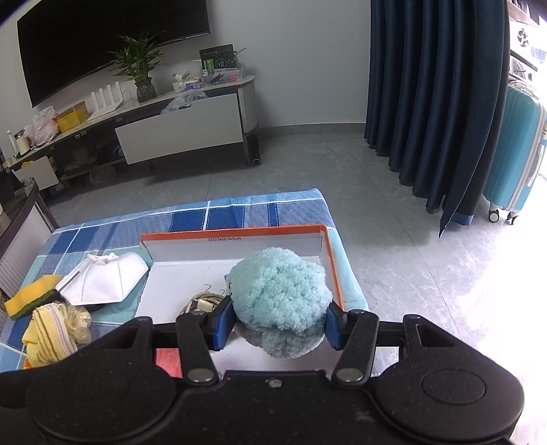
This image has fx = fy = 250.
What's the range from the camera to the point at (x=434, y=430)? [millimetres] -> 33
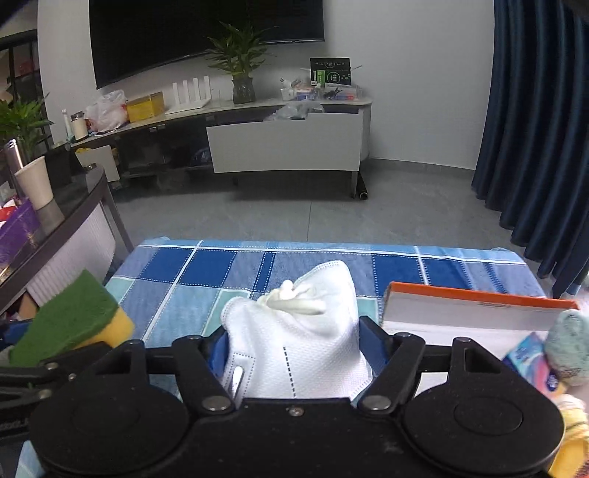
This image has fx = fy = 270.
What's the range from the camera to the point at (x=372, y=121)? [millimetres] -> 1294
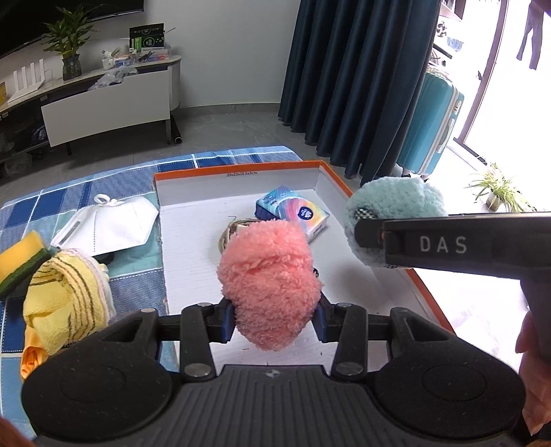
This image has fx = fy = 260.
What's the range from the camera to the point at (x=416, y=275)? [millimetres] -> 225
